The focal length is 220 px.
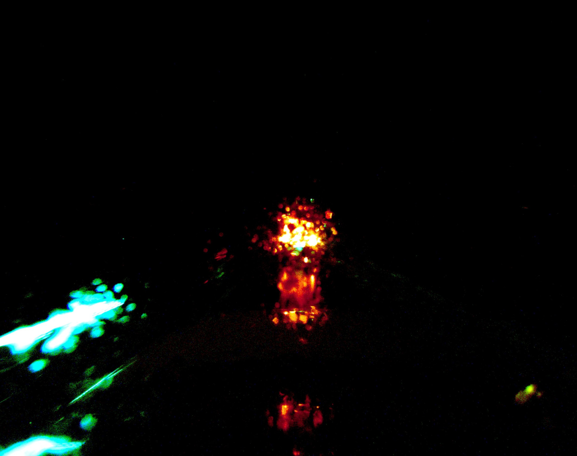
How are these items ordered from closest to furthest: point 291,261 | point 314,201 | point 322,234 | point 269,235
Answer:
point 291,261, point 322,234, point 269,235, point 314,201

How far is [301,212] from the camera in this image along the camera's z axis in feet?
202

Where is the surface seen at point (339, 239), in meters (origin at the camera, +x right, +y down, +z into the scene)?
(3.82, 0.98, 17.57)

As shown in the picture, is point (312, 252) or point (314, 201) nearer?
point (312, 252)

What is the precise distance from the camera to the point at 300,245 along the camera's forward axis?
10.7 metres

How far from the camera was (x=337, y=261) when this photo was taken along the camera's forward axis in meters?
9.14

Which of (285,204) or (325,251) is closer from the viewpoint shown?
(325,251)

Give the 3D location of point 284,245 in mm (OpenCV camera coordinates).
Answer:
(-406, 929, 10748)

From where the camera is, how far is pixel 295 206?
6191 cm

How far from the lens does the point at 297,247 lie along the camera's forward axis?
10.7 meters

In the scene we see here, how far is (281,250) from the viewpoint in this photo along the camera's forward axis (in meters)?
10.7

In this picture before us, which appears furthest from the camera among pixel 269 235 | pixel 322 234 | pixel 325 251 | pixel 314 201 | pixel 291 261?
pixel 314 201

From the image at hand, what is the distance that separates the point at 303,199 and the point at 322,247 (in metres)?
47.2

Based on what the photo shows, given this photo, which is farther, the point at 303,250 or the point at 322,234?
the point at 322,234

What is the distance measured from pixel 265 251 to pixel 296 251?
4464mm

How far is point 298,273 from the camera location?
34.6ft

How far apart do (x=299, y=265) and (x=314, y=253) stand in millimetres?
955

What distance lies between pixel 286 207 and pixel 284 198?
9.47 feet

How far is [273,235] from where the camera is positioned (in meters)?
47.8

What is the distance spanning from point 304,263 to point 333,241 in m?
10.7

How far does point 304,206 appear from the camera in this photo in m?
61.4

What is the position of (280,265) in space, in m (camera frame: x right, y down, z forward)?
(-0.52, 1.58, 8.97)

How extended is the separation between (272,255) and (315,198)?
5035cm
